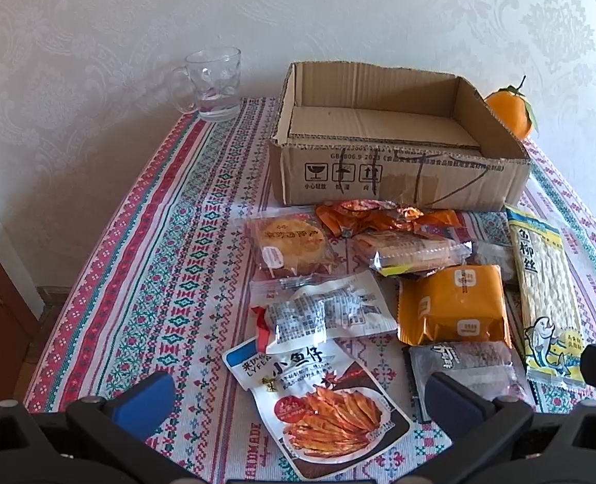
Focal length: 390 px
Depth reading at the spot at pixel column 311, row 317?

Approximately 25.5 centimeters.

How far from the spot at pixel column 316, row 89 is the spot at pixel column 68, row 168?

About 51.1 centimeters apart.

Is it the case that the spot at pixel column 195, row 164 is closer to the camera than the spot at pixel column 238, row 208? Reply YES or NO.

NO.

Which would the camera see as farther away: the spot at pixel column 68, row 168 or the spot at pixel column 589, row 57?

Looks like the spot at pixel column 68, row 168.

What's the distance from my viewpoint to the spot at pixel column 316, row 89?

53.1 centimeters or so.

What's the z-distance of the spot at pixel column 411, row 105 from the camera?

Roughly 53.5 centimeters.

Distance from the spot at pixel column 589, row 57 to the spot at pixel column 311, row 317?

approx 67.7 centimeters

